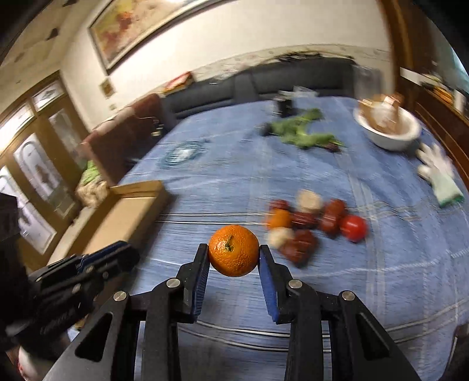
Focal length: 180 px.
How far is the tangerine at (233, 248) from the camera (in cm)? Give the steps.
Real size ≈ 3.4 cm
Opposite edges: (233, 224), (233, 277)
Size in pixels = 277 - 224 = 53 px
Distance = focal length × real size / size in pixels = 180 × 3.4 / 53 = 11.5 cm
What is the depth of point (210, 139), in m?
0.474
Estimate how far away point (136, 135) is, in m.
1.451
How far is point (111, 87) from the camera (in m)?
1.671
